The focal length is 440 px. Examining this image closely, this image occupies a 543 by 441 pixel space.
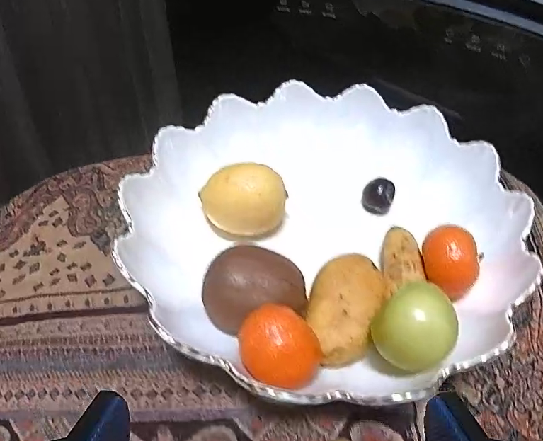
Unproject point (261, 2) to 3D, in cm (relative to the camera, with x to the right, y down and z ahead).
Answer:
(-1.2, -26.4, 47.8)

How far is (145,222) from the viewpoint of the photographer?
28.6 centimetres

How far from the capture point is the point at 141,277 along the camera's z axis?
24.6cm

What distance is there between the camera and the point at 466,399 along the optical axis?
0.781 ft

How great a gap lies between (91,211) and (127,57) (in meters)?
0.30

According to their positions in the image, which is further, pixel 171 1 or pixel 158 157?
pixel 171 1

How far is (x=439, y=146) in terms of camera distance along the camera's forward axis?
1.130ft

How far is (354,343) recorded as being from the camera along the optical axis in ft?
0.77

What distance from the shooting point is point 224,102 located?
359mm

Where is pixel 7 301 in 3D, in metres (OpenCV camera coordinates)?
(-0.214, 0.059, 0.301)

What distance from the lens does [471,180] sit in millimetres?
319

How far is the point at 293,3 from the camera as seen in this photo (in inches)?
18.19

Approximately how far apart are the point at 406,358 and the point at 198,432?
0.13 meters

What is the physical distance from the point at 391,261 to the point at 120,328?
193 millimetres

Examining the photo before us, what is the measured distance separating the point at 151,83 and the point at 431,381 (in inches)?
22.83

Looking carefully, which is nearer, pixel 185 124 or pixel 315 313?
pixel 315 313

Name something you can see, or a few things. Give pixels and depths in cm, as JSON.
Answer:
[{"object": "white scalloped plate", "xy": [332, 132], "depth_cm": 37.6}, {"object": "dark grape", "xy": [378, 194], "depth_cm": 33.7}, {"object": "dark dishwasher", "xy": [424, 33], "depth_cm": 41.6}, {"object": "green apple", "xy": [413, 325], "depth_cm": 20.7}, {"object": "yellow-brown mango", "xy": [344, 309], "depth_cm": 24.5}, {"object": "table", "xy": [13, 295], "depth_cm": 30.4}]

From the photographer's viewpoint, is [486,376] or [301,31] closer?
[486,376]
